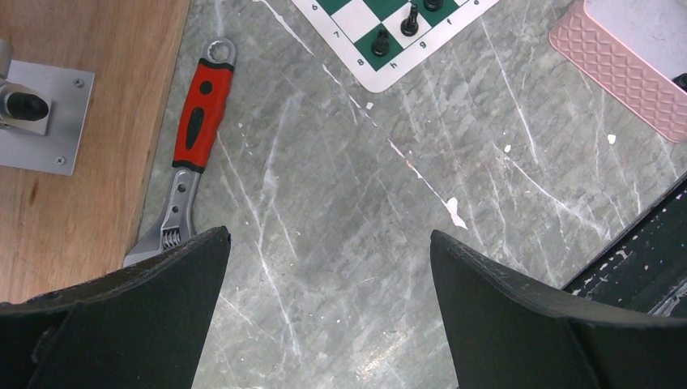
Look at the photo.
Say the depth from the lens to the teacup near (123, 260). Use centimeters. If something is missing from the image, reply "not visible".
not visible
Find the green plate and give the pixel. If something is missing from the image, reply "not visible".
not visible
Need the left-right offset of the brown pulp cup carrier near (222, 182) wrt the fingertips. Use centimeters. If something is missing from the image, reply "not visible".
not visible
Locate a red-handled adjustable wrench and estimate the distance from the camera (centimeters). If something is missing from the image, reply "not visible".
(198, 121), 32.7 centimetres
